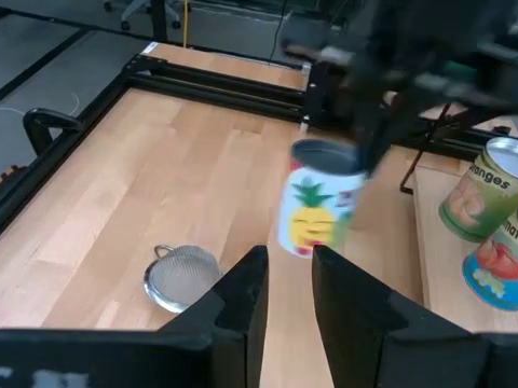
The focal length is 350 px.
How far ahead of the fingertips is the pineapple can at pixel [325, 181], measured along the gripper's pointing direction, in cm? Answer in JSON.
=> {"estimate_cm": 15.6}
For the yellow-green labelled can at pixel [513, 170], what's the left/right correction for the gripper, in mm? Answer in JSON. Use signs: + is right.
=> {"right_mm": 239}
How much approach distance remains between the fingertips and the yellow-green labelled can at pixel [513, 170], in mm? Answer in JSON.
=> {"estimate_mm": 229}
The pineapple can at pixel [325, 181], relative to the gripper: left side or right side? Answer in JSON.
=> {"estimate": "right"}
